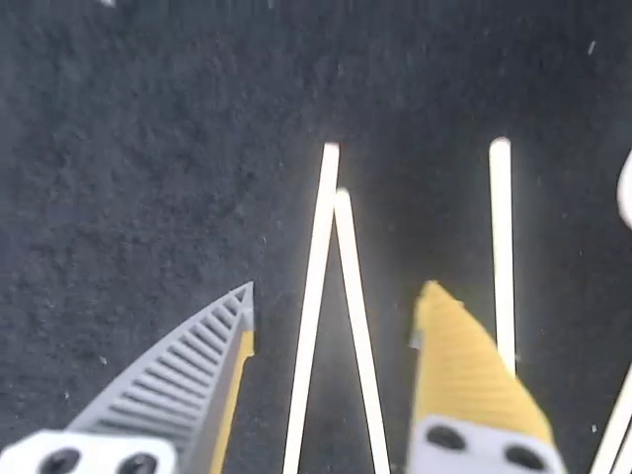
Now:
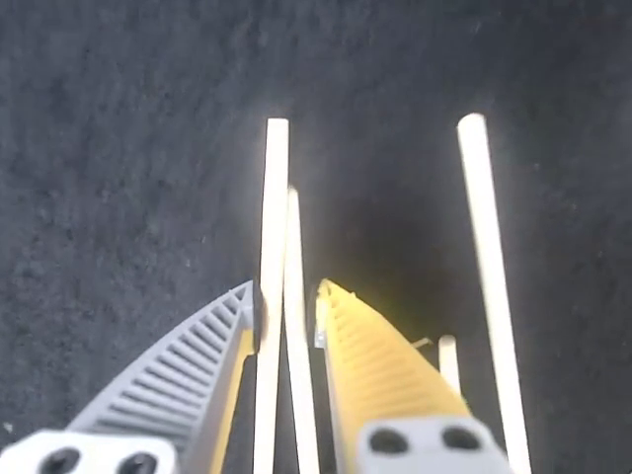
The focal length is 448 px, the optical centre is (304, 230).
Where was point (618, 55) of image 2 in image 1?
[609, 100]
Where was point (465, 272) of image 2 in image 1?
[475, 261]
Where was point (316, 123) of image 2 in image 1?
[370, 140]
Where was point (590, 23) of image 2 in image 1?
[589, 74]
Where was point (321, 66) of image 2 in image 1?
[379, 95]
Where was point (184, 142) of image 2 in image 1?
[263, 149]
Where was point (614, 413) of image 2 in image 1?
[582, 377]
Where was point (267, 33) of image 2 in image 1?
[339, 67]
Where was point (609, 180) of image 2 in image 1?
[593, 195]
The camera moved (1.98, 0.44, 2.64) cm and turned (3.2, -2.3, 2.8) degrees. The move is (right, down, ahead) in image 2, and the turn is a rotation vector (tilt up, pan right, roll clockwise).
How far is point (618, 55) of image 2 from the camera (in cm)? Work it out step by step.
Match in image 1: (609, 100)
Lens distortion: small
With the camera's turn undone = (609, 100) rotated by (-3.2, 2.3, -2.8) degrees = (625, 108)
Shift in y = 108 - 55 = 53 px
Pixels from centre = 108 - 230 = -122 px
Depth = (focal length * move down - pixels from centre * move ahead) / shift = (448 * 0.44 - (-122) * 2.64) / 53 = (197.12 - (-322.08)) / 53 = 519.2 / 53 = 9.8 cm
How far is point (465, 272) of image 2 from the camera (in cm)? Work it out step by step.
Match in image 1: (475, 261)
Lens distortion: small
With the camera's turn undone = (475, 261) rotated by (-3.2, 2.3, -2.8) degrees = (499, 278)
Shift in x = 499 - 465 = 34 px
Pixels from centre = 499 - 304 = 195 px
Depth = (focal length * move right - pixels from centre * move ahead) / shift = (448 * 1.98 - 195 * 2.64) / 34 = (887.04 - 514.8) / 34 = 372.24 / 34 = 10.9 cm
